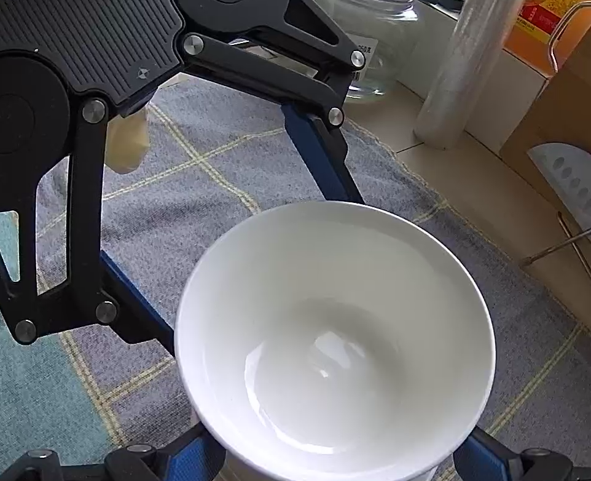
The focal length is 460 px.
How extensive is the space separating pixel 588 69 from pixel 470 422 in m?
0.306

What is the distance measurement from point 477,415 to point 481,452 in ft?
0.052

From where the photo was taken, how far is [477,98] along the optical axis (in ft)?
1.304

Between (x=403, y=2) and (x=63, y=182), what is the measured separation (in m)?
0.344

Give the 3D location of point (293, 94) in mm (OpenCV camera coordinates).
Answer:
(-1, -54, 164)

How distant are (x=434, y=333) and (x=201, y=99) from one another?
0.353m

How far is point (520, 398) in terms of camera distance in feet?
0.873

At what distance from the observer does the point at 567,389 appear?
10.78 inches

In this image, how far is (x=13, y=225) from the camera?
308 millimetres

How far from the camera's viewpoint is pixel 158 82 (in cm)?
13.7

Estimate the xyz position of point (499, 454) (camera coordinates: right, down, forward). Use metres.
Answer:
(0.051, 0.053, 0.098)

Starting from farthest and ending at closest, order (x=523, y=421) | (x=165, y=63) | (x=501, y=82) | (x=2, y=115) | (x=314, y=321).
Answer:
1. (x=501, y=82)
2. (x=523, y=421)
3. (x=314, y=321)
4. (x=165, y=63)
5. (x=2, y=115)

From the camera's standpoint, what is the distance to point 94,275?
0.436ft

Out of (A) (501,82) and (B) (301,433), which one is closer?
(B) (301,433)

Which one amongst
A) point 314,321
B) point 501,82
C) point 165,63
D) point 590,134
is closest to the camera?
point 165,63

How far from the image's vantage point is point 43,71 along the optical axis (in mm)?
116

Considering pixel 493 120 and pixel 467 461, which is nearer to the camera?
pixel 467 461

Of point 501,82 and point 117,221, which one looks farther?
point 501,82

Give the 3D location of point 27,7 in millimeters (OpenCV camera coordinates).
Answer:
(-83, -75, 110)

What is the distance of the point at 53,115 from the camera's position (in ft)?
0.393

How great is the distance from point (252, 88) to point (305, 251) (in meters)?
0.064

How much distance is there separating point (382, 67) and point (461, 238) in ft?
0.659

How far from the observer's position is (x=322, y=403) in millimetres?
156
